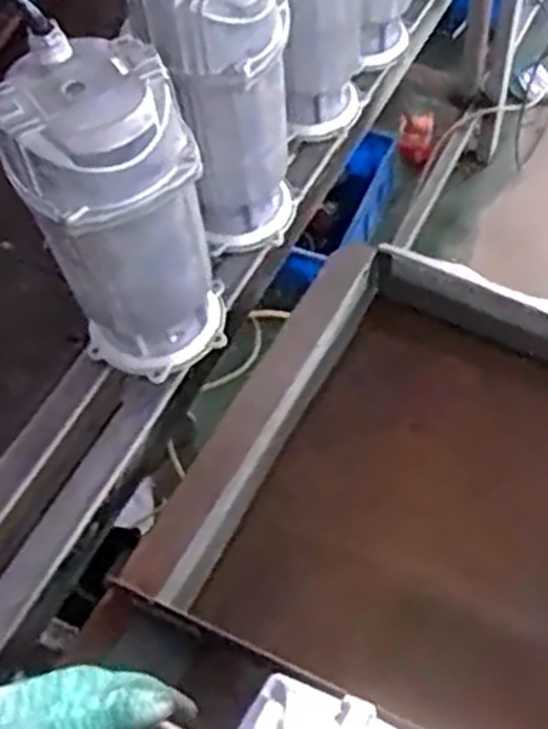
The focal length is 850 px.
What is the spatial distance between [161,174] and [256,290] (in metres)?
0.29

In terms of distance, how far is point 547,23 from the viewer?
7.222 ft

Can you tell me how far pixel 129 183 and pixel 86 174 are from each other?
3.0 cm

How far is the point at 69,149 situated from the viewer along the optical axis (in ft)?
2.05

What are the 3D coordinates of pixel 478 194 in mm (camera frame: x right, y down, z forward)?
(509, -425, 2046)

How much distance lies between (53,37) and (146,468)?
1.226 ft

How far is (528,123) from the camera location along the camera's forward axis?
208.4 cm

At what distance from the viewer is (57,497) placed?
801 mm

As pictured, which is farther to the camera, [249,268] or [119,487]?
[249,268]

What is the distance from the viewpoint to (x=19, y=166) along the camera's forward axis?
0.65 m

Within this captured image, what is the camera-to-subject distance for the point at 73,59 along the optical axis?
659 mm

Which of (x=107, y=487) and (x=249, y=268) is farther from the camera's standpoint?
(x=249, y=268)

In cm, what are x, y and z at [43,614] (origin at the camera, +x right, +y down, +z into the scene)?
(-18.4, 20.6, 75.3)

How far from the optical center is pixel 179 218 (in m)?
0.69

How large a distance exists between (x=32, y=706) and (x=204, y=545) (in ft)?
0.85

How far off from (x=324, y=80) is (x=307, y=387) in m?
0.34

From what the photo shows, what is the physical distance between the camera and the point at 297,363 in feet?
2.76

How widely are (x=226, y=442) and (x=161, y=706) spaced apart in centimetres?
26.7

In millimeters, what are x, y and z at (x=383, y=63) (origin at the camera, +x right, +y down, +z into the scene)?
(140, -383, 1062)

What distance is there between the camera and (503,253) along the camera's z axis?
79.05 inches
